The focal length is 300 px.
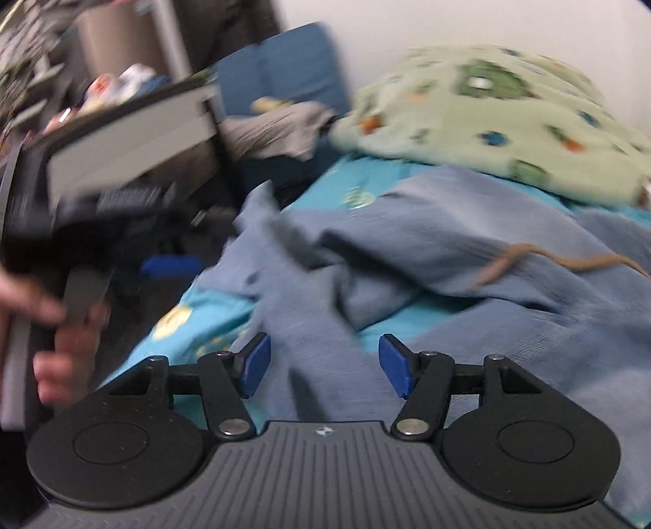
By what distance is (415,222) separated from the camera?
0.824 ft

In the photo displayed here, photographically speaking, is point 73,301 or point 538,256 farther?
point 538,256

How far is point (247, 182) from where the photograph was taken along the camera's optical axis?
109.1cm

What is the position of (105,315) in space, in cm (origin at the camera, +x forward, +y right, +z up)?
(14.9, -13.6, -3.0)

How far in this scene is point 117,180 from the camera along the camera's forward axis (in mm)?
556

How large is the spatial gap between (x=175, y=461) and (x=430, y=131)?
64.6cm

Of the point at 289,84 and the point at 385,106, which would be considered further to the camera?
the point at 289,84

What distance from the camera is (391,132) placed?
2.019 feet

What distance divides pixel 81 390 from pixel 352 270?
0.248 m

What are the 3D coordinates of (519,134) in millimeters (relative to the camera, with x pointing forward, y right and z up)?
(447, 362, 247)

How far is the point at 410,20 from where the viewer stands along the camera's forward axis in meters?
0.833

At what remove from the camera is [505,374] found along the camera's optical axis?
0.256 feet

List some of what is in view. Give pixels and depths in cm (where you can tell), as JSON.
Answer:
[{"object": "trousers", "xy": [467, 260], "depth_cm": 23.7}, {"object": "brown drawstring", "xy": [582, 264]}]

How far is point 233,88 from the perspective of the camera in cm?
122.5

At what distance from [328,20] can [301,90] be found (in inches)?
13.60

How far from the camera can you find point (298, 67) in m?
1.079

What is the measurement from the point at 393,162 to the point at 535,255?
0.472 meters

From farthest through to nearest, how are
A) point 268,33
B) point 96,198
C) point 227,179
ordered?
point 268,33, point 227,179, point 96,198
